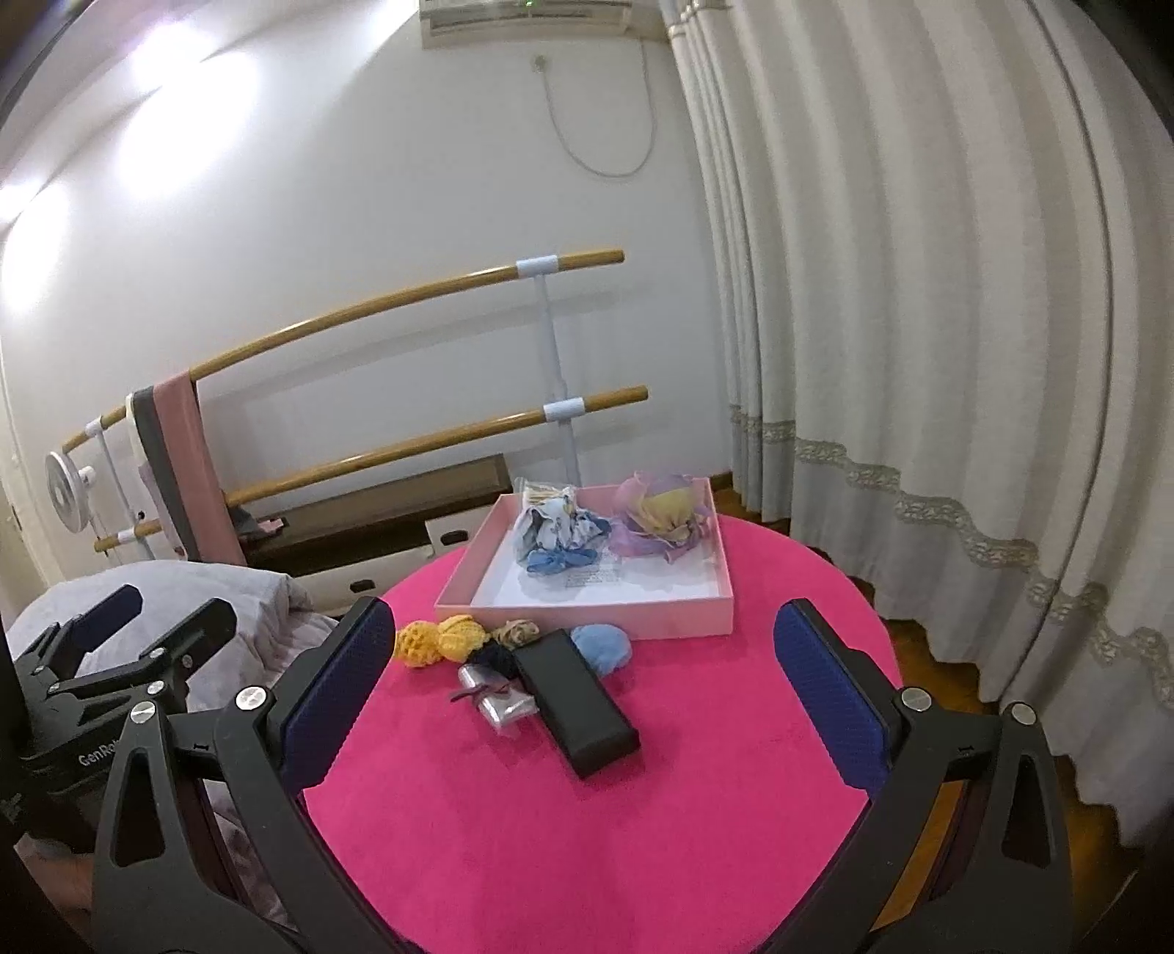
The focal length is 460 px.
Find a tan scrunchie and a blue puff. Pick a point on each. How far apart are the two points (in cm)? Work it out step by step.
Tan scrunchie: pixel (518, 632), depth ≈ 37.4 cm
Blue puff: pixel (602, 646), depth ≈ 35.3 cm
Difference in the image plane ≈ 7.2 cm
Depth difference = 37.4 − 35.3 = 2.1 cm
Distance = √(difference in the image plane² + depth difference²) = √(7.2² + 2.1²) = 7.5 cm
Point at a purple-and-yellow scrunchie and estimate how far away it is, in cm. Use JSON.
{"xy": [665, 518], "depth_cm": 47.1}
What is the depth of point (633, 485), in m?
0.475
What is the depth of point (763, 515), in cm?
166.2
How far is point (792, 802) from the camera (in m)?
0.217
